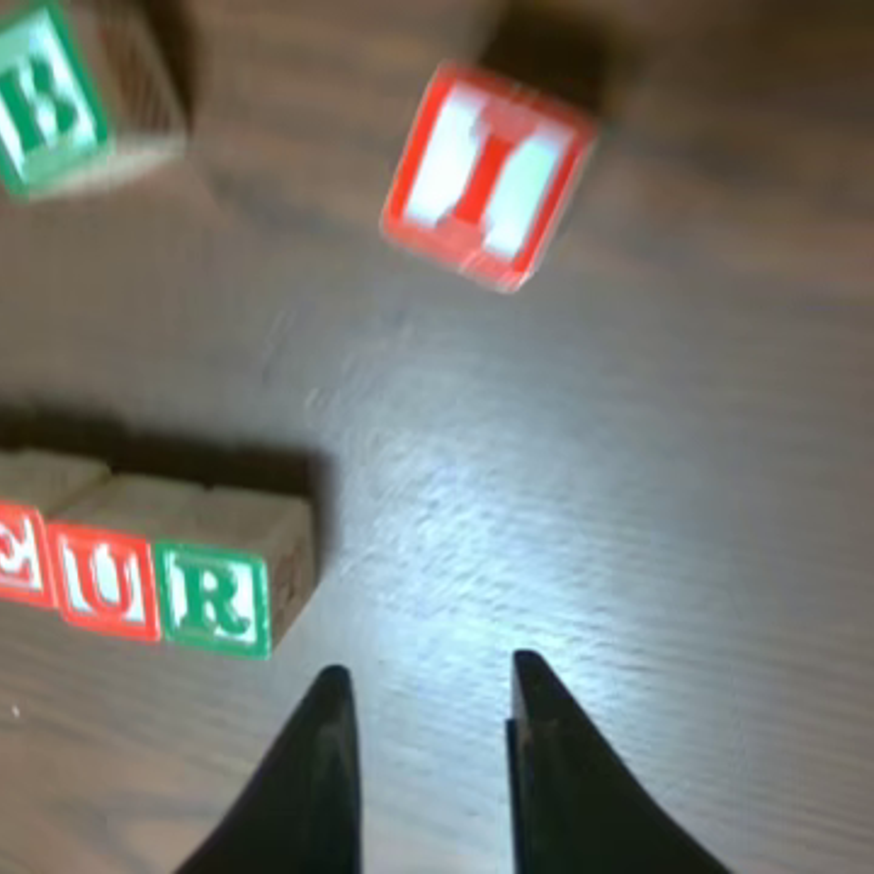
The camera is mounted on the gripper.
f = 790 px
Q1. To bring the cube at column 108, row 530 to the block at column 501, row 144, is the motion to the right or to the left in the image?
A1. right

Q2. In the image, does the cube at column 108, row 530 appear up or down from the block at column 501, row 144?
A2. down

Q3. Would 5 inches of travel straight ahead put the fingertips further forward than the cube at column 108, row 530? (Y/N)
A3. Y

